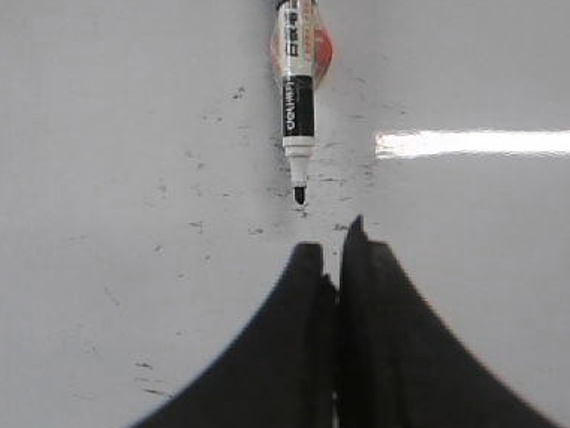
Query: Work out how far the surface at [276, 18] is from the camera's viewpoint. Tell me briefly.
Result: Somewhere near 334 mm.
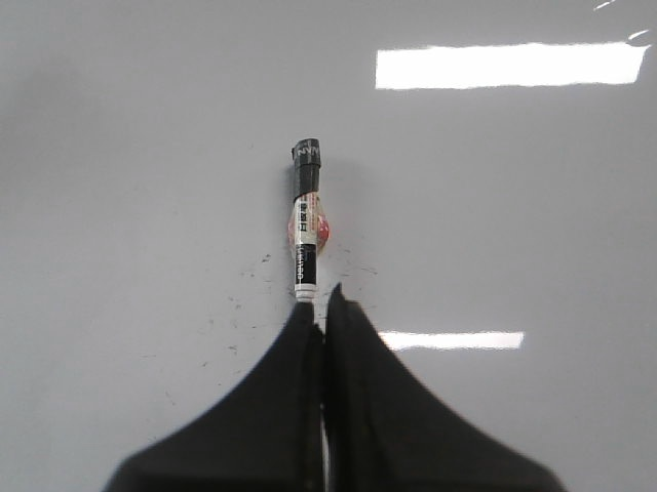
Query: Work out how far the surface at [179, 158] is from the camera's viewpoint. Tell me briefly.
Result: Somewhere near 388 mm.
